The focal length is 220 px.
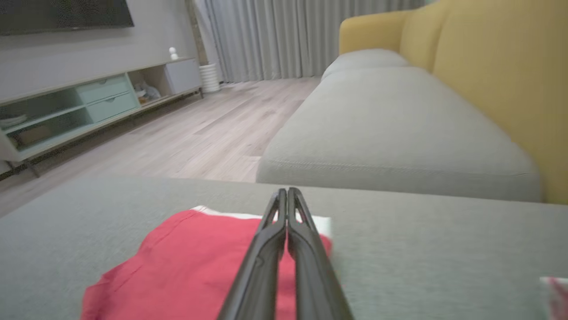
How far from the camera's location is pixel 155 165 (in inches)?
51.60

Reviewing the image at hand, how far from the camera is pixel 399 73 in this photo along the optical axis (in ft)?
3.311

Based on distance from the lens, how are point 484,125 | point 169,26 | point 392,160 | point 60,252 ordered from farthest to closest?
point 169,26, point 484,125, point 392,160, point 60,252

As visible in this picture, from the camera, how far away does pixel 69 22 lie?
1632 mm

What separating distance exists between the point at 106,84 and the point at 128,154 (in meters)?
0.739

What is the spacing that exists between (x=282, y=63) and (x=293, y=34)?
0.410 meters

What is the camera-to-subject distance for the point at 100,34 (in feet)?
6.323

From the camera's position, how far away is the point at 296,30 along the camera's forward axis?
9.861 feet

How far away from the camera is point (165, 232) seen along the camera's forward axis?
8.19 inches

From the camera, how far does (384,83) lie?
2.724ft

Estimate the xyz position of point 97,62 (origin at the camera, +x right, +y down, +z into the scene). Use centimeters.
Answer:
(-170.9, -105.5, 193.5)

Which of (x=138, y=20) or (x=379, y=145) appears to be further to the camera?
(x=138, y=20)

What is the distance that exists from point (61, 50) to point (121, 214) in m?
2.369

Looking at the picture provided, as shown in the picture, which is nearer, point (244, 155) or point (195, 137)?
point (244, 155)

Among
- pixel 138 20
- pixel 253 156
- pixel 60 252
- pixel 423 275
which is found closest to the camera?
pixel 423 275

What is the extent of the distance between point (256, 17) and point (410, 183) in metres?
3.562

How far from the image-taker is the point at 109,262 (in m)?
0.232

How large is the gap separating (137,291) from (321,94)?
80.3 centimetres

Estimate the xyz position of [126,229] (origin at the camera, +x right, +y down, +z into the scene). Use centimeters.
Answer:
(-20.3, 6.6, 27.7)

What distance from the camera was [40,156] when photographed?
1747 millimetres

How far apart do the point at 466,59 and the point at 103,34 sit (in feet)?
9.062

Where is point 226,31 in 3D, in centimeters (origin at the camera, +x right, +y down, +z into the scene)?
(-88.3, -221.2, 327.4)
